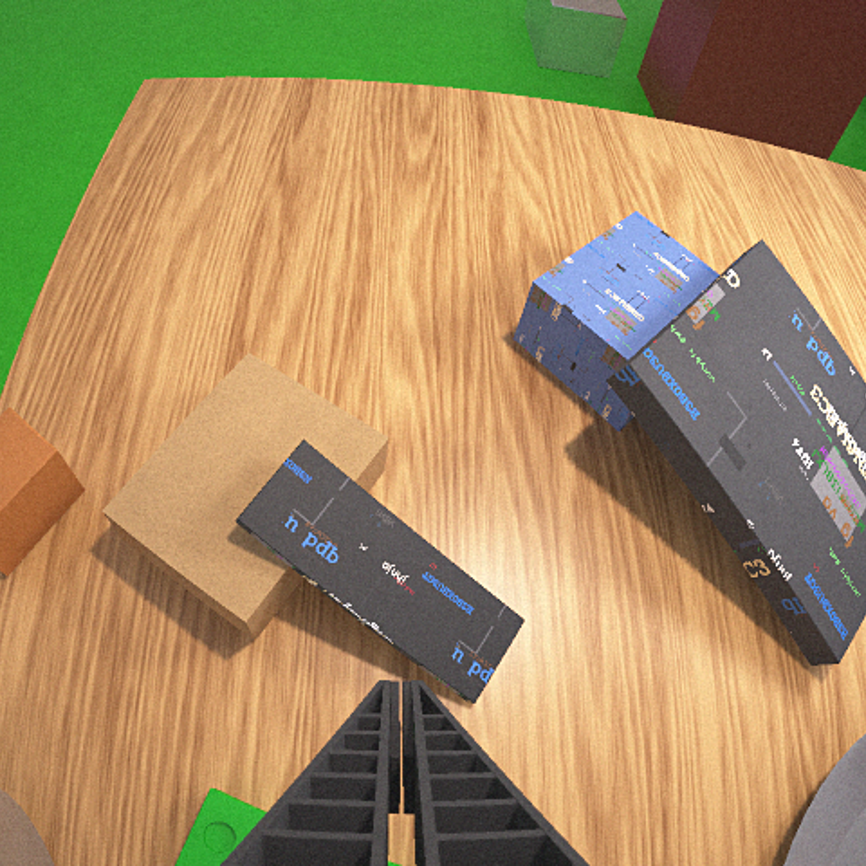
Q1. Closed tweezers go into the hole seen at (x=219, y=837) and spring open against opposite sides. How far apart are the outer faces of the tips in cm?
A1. 1.5 cm

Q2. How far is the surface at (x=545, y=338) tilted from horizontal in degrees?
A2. 90°

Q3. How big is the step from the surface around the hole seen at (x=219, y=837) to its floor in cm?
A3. 0.3 cm

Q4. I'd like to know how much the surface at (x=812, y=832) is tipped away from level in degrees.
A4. 22°

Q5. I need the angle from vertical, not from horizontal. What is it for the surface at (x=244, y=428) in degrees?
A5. 90°

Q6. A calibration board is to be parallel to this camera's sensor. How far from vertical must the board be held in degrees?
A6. 59°

